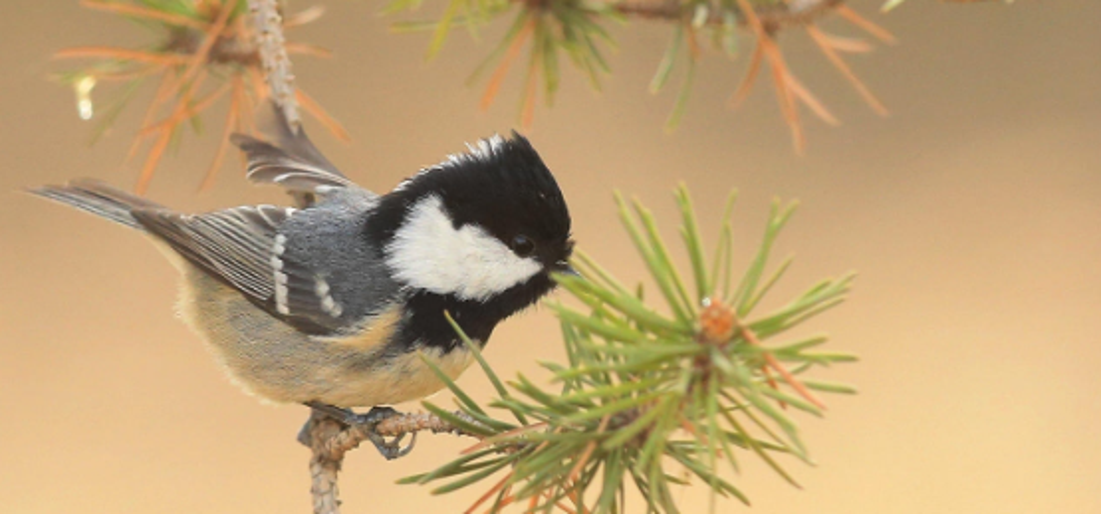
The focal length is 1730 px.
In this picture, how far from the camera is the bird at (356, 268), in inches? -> About 13.3 in.
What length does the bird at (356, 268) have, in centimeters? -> Roughly 10.3 cm at its longest.
